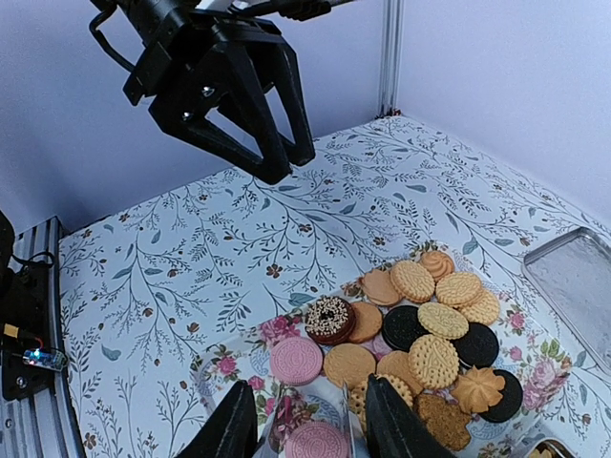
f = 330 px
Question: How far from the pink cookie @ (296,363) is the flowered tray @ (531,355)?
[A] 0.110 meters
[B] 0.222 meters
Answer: [B]

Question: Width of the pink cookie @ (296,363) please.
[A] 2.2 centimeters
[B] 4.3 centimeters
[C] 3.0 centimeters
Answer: [B]

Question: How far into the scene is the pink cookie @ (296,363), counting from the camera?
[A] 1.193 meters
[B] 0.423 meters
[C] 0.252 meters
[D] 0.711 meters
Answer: [C]

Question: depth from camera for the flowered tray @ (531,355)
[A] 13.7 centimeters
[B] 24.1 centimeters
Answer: [B]

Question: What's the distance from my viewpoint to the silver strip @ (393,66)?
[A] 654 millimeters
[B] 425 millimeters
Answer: [A]

